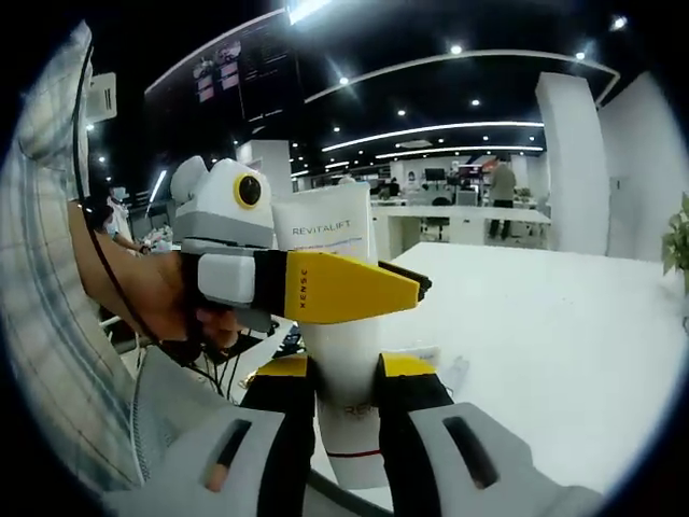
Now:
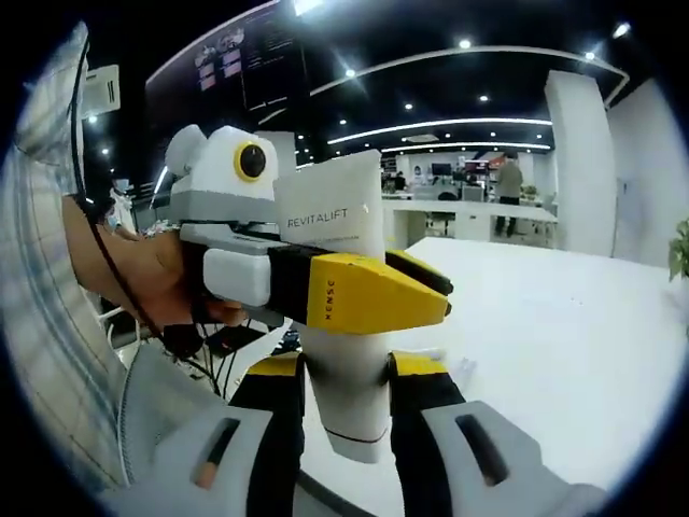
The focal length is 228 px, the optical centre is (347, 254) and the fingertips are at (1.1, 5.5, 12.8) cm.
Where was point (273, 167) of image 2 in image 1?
[268, 194]
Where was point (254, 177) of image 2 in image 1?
[251, 204]
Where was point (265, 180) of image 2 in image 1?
[261, 206]
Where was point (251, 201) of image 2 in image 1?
[248, 226]
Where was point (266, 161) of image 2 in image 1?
[261, 190]
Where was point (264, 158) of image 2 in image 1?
[259, 188]
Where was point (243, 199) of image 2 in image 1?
[242, 223]
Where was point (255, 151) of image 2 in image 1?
[251, 181]
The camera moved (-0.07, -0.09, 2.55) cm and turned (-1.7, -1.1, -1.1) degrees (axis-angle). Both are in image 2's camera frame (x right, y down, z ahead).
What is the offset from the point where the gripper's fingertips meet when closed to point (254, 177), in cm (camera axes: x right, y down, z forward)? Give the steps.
In image 1: (251, 204)
Lens distortion: too large to triangulate
Estimated depth ≈ 13.7 cm
Right of the camera ≈ -6.2 cm
Down from the camera ≈ -5.2 cm
From the fingertips = (right, down, depth) - fingertips = (-6.2, -5.2, 13.7) - (1.1, 5.5, 12.8) = (-7.3, -10.7, 0.9) cm
Would closing now pinch that exact spot? no
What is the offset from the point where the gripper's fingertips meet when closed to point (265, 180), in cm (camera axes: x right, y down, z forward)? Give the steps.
In image 1: (261, 206)
Lens distortion: too large to triangulate
Estimated depth ≈ 14.4 cm
Right of the camera ≈ -5.6 cm
Down from the camera ≈ -5.1 cm
From the fingertips = (right, down, depth) - fingertips = (-5.6, -5.1, 14.4) - (1.1, 5.5, 12.8) = (-6.7, -10.6, 1.6) cm
Would closing now pinch that exact spot? no
